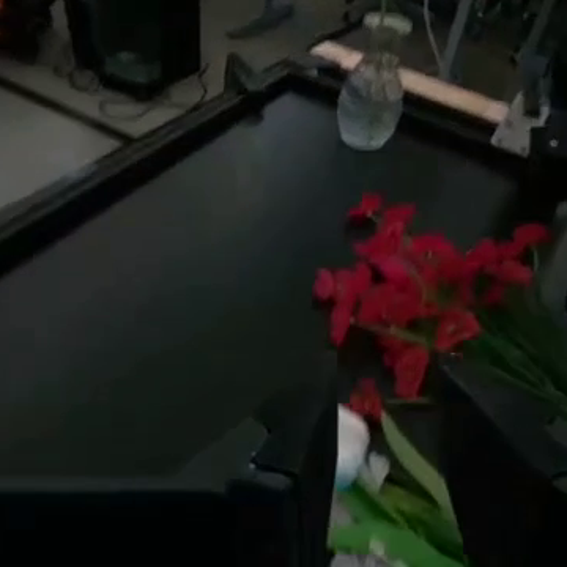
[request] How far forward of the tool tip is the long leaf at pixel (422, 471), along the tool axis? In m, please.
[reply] 0.155m along the approach axis.
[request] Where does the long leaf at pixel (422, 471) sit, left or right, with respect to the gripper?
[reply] Right!
